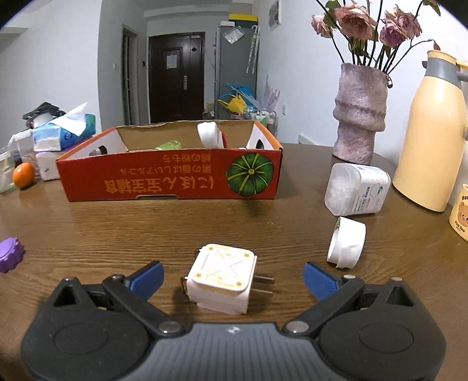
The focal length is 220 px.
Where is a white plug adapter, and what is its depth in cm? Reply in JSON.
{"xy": [221, 281], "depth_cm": 13.7}
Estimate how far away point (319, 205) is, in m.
0.288
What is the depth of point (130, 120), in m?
3.281
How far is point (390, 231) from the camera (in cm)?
24.0
